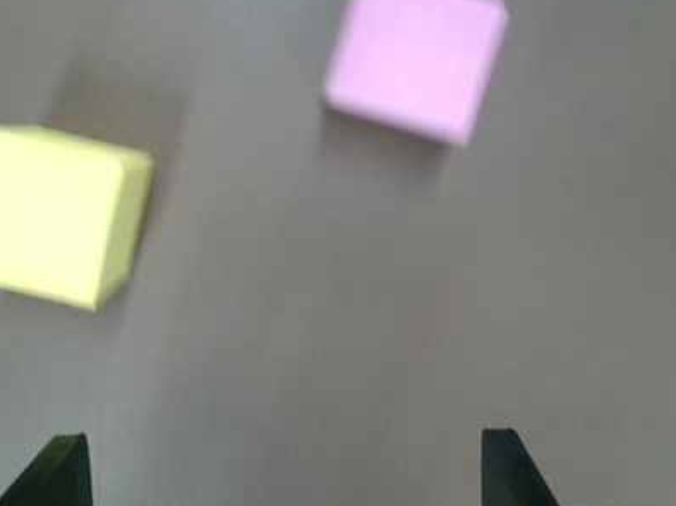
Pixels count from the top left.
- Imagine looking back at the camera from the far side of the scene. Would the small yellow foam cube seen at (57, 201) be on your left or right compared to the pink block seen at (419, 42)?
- Right.
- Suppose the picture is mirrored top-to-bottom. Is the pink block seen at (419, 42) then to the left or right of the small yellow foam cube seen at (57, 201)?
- Right.
